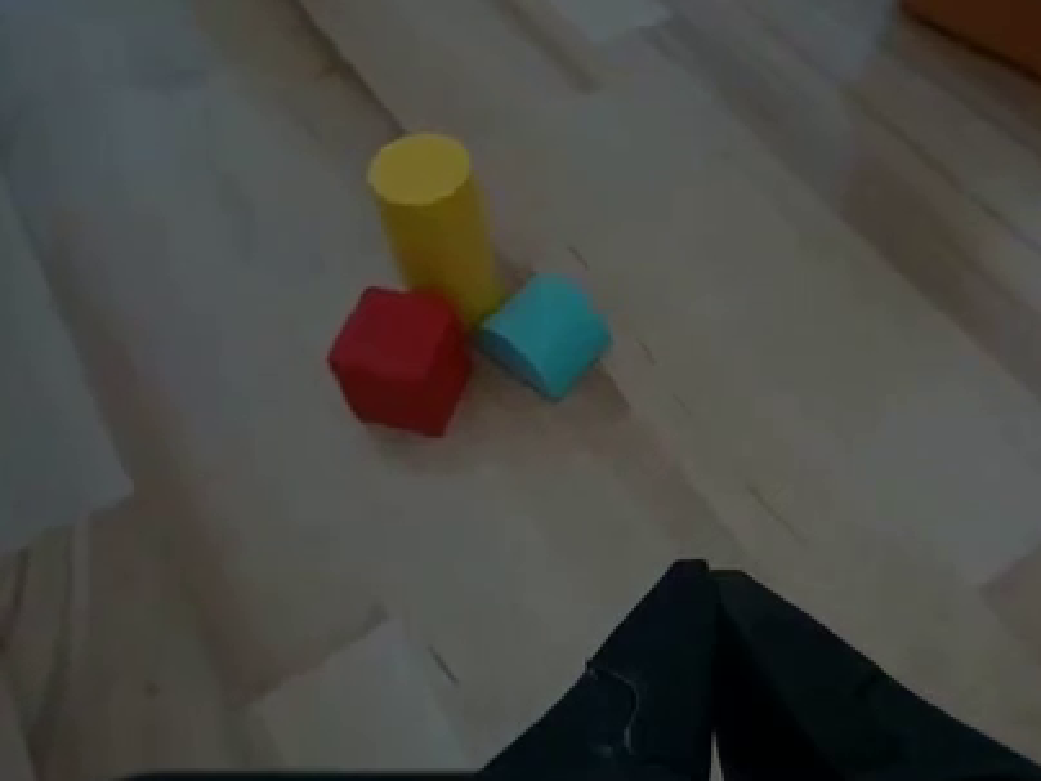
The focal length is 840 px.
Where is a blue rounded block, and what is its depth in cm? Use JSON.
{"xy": [544, 336], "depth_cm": 26.1}
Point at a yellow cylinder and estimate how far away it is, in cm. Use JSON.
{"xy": [418, 176], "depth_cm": 23.4}
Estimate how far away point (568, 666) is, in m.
0.226
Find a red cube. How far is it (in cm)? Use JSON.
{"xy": [403, 346], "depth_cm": 24.1}
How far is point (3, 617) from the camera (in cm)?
23.2
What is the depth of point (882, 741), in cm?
6.2
